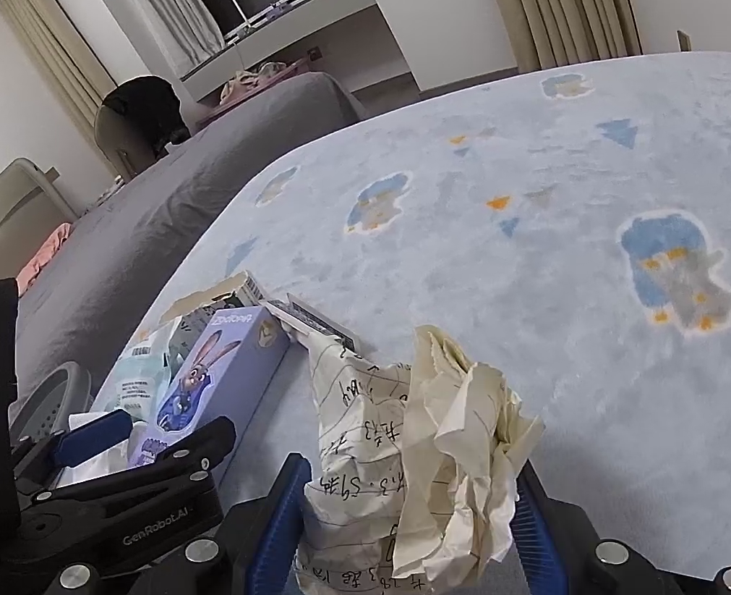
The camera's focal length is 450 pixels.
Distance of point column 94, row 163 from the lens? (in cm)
265.0 centimetres

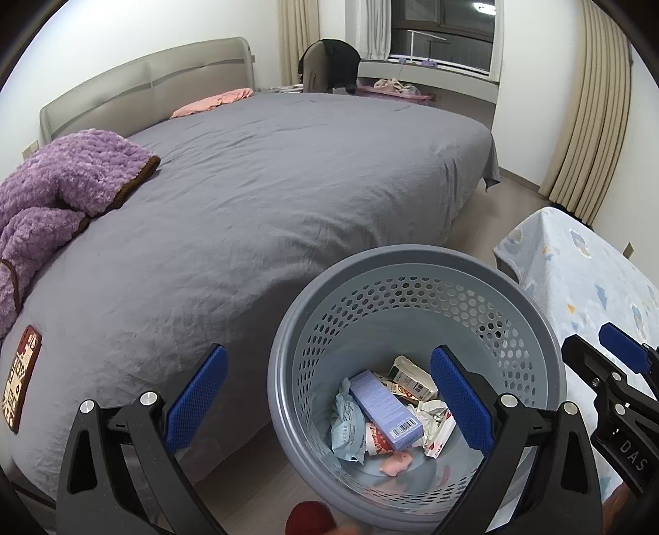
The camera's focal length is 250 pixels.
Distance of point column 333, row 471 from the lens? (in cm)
12.9 centimetres

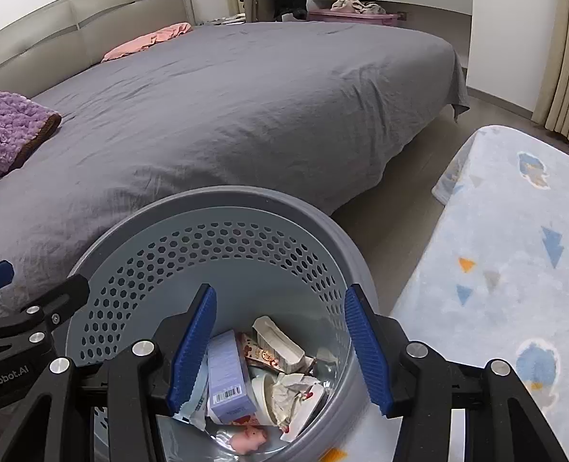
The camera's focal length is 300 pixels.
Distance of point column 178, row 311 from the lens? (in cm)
33.7 centimetres

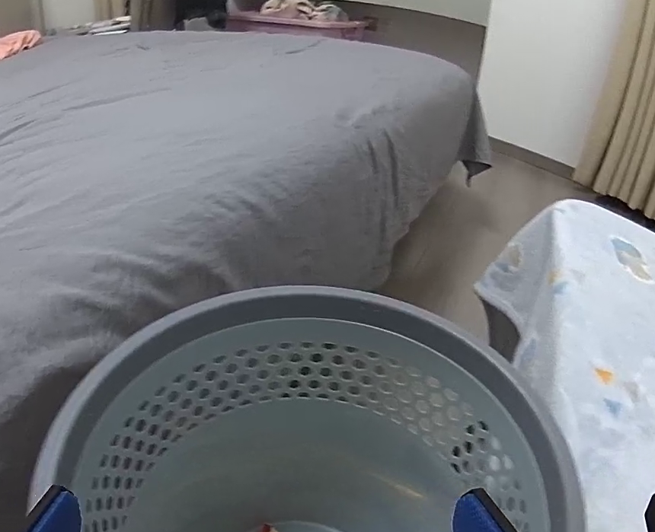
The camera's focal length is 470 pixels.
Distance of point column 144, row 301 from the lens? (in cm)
31.1 centimetres

